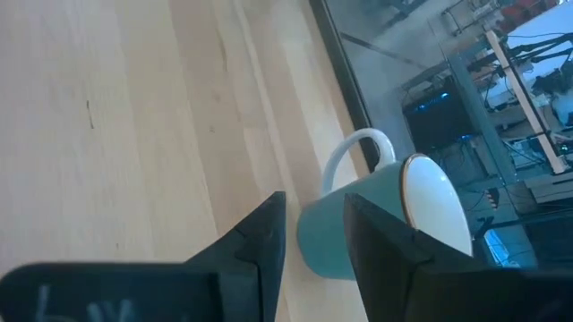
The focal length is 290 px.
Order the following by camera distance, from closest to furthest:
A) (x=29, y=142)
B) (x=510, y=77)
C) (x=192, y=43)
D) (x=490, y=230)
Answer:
(x=29, y=142) < (x=192, y=43) < (x=510, y=77) < (x=490, y=230)

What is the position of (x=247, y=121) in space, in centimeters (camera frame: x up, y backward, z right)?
(3.8, -28.5, -3.7)

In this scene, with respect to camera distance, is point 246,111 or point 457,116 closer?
point 246,111

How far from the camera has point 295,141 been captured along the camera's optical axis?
32.2 centimetres

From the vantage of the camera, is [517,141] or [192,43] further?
[517,141]

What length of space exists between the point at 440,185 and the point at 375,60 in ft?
8.813

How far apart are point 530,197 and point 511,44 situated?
1407 millimetres

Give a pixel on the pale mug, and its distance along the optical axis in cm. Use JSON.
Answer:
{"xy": [380, 190], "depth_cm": 20.9}

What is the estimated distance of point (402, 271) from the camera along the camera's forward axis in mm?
64

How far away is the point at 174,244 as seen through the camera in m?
0.201

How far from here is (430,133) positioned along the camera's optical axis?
248.3 centimetres

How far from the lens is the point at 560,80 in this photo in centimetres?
242.5

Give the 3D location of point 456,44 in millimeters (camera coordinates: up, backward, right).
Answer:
(1250, -3109, 1845)

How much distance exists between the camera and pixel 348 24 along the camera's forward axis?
2538 mm

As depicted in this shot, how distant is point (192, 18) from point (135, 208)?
0.639 ft

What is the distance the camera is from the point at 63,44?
0.198 m

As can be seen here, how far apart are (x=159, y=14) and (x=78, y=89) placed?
110 mm

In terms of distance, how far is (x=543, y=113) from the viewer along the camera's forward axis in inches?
97.32
